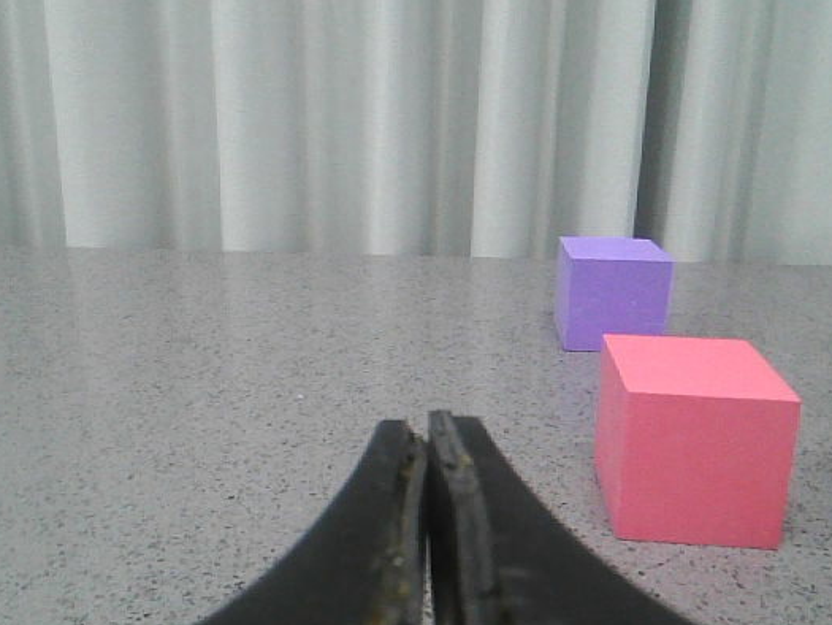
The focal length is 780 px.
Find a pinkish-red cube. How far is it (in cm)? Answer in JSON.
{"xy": [699, 419], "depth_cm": 27.7}
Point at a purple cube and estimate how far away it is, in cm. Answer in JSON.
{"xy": [615, 281], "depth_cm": 46.9}
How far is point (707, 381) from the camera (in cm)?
28.6
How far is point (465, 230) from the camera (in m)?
0.733
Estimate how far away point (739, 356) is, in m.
0.311
